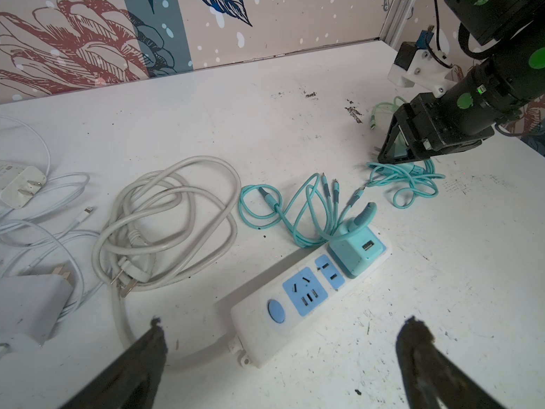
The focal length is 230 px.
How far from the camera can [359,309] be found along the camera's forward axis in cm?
25.3

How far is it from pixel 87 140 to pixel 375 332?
0.437 metres

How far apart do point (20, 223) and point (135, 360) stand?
0.974ft

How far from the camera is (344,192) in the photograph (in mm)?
337

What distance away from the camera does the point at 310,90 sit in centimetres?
46.9

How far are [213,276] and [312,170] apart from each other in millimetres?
199

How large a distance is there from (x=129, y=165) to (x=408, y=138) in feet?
1.205

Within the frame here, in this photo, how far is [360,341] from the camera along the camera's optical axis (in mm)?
237

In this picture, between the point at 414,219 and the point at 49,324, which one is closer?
the point at 49,324

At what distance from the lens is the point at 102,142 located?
0.345 m

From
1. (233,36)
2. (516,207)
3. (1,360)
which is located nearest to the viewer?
(1,360)

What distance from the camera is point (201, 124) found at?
384 millimetres

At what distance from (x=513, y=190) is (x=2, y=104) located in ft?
2.659

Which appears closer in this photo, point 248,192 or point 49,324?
point 49,324

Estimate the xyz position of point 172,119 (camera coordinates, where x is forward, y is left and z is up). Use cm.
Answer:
(38.4, 16.1, 12.9)

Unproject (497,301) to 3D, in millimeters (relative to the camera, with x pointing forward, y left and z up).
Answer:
(271, -267, -107)

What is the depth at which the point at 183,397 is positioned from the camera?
0.203 m

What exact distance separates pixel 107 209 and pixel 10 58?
306 millimetres

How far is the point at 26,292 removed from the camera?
206 mm

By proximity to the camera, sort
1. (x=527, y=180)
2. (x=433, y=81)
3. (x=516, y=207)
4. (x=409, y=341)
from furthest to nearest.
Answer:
(x=527, y=180), (x=516, y=207), (x=433, y=81), (x=409, y=341)

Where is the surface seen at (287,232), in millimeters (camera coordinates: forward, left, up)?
(296, -20, -33)

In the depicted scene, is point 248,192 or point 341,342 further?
point 248,192

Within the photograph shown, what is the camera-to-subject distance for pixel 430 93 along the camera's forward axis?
26.9 cm
